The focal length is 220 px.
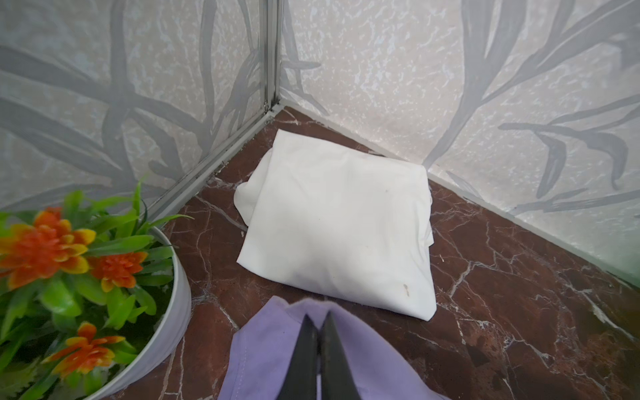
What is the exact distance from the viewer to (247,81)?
1.533 ft

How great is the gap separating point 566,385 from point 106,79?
682 mm

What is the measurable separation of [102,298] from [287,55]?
48.4cm

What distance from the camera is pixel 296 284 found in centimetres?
29.3

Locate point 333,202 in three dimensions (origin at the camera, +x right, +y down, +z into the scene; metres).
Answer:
(0.022, 0.006, 0.358)

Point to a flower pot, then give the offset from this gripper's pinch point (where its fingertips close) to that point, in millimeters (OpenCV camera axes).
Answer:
[173,312], offset (-113, 33, 82)

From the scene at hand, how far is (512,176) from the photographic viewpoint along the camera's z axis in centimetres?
43.5

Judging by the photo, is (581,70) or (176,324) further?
(581,70)

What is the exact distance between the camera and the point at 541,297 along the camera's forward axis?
1.215 ft

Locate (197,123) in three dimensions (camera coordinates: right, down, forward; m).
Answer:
(-0.214, -0.125, 0.396)

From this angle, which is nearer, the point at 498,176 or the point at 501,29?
the point at 501,29

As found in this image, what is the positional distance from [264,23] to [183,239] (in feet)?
1.260

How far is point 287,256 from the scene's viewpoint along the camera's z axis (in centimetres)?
29.7

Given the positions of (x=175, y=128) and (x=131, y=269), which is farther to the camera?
(x=175, y=128)

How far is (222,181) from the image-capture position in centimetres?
37.2

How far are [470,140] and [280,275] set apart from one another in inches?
16.28

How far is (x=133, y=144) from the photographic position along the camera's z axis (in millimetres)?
308

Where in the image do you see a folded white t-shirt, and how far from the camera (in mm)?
(339,228), 336 mm

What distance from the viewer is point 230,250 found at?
12.41 inches
